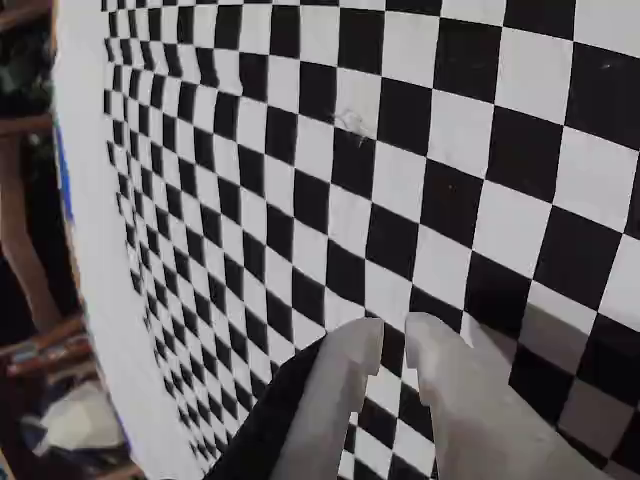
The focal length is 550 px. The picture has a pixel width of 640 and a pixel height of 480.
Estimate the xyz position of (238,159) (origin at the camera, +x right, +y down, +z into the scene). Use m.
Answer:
(-0.052, -0.032, 0.228)

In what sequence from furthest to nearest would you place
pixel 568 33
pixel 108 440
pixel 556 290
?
pixel 108 440, pixel 556 290, pixel 568 33

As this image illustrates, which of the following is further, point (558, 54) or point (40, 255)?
point (40, 255)

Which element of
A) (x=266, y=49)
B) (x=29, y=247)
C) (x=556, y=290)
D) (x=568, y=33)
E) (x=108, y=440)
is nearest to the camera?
(x=568, y=33)

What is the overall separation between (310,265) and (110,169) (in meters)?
0.253

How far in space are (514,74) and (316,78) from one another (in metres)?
0.077

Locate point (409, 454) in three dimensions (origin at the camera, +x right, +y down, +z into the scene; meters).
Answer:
(0.019, 0.085, 0.197)

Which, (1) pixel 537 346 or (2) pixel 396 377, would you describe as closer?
(1) pixel 537 346

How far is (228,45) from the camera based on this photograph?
8.38 inches

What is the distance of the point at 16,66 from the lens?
77.5 cm

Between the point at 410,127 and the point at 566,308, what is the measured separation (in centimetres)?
6.7

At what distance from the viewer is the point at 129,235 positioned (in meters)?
0.381

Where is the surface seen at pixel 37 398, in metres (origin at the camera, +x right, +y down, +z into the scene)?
(-0.896, 0.454, 1.201)

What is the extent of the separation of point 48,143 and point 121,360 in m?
0.550

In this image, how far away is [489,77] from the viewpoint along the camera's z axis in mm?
129

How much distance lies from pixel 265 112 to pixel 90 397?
126.1 centimetres

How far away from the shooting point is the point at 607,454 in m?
0.128

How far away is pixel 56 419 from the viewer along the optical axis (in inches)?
43.75

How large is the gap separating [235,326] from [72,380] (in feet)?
4.248

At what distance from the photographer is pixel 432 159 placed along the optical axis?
15.1cm

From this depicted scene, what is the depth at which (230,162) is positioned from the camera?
23.3 centimetres

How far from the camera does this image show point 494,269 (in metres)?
0.145

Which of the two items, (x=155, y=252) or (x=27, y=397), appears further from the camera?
(x=27, y=397)
